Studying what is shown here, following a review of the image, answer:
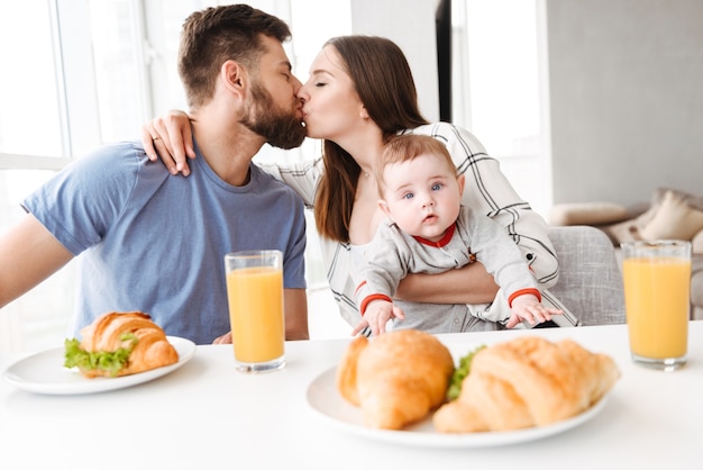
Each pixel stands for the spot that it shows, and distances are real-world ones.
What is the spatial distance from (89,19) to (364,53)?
1.91 metres

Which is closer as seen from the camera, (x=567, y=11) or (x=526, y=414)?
(x=526, y=414)

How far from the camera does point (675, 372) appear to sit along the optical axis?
0.88 m

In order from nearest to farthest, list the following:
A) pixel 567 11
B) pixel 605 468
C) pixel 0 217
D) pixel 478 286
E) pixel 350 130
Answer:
pixel 605 468 < pixel 478 286 < pixel 350 130 < pixel 0 217 < pixel 567 11

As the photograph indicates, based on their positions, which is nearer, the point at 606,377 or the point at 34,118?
the point at 606,377

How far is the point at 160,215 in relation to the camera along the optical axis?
67.2 inches

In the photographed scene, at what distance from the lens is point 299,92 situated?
2.07m

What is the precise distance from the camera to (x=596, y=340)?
1.07 metres

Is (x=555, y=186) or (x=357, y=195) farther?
(x=555, y=186)

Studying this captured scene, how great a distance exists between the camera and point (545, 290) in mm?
1769

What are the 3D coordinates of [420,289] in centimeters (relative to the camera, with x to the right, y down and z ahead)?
(18, 14, 166)

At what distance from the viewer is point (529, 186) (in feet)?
21.4

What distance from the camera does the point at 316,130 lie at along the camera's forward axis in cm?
206

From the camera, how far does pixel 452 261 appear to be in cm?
166

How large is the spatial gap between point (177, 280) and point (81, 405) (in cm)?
84

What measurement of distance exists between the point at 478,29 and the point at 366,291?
17.4 feet

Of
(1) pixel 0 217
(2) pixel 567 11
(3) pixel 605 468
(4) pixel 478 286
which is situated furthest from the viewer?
(2) pixel 567 11

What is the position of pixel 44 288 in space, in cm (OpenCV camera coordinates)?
(-143, 25, 297)

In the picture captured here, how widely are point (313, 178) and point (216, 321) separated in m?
0.70

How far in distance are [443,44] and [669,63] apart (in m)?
2.15

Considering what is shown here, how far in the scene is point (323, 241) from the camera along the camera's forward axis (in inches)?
83.4

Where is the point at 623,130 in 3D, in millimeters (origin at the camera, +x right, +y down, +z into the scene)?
(2587, -987, 6070)

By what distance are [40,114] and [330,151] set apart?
174cm
